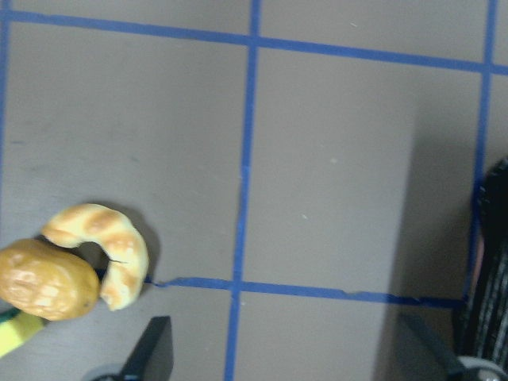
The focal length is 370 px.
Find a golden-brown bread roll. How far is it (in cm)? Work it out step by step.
Position in the image: (85, 222)
Edge pixels: (69, 208), (141, 288)
Size in pixels = sqrt((141 - 69)^2 + (288 - 208)^2) = 108 px
Physical size: about 10.0 cm
Depth = focal length * physical size / size in pixels = 370 * 10.0 / 108 = 34.3 cm
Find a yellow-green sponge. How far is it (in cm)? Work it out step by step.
Position in the image: (20, 325)
Edge pixels: (6, 312), (23, 342)
Size in pixels = sqrt((23 - 6)^2 + (342 - 312)^2) = 34 px
Physical size: about 3.2 cm
Depth = focal length * physical size / size in pixels = 370 * 3.2 / 34 = 34.8 cm
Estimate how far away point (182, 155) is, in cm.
35.6
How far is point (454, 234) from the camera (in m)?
0.369
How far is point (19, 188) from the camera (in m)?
0.352
